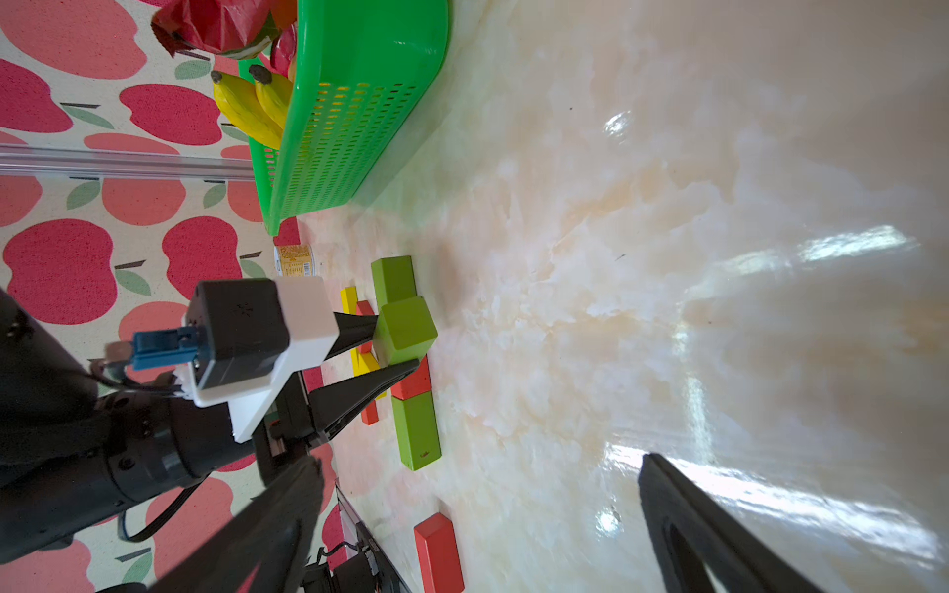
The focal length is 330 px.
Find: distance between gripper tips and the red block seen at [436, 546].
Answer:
~27.1 cm
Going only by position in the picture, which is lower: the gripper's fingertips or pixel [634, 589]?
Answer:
Pixel [634, 589]
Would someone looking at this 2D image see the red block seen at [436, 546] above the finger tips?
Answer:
No
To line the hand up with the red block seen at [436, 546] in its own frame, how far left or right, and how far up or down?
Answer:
Left: 3.8 cm, down: 24.5 cm
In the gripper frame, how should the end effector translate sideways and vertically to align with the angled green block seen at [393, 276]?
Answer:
Left: 7.7 cm, down: 3.9 cm
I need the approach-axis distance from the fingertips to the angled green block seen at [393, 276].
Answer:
~20.9 cm
